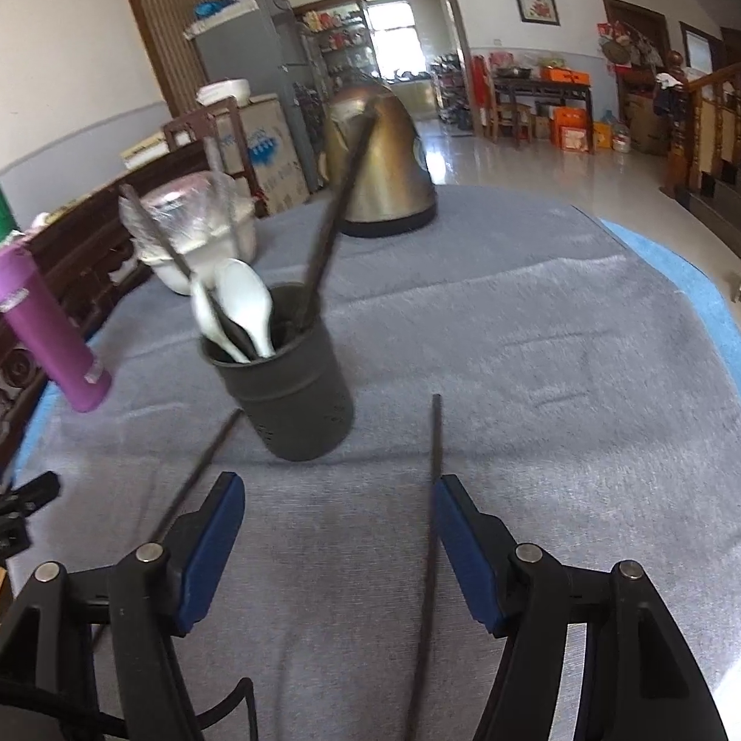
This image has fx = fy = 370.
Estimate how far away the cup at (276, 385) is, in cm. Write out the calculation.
Actual span ≈ 6.6 cm
Edges: (242, 409), (332, 347)
Span in the image = √((332 - 242)² + (409 - 347)²) = 109 px
Depth = focal length × actual span / span in the image = 370 × 6.6 / 109 = 22.4 cm
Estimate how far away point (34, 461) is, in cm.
33.5
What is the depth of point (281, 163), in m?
2.05
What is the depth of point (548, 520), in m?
0.18
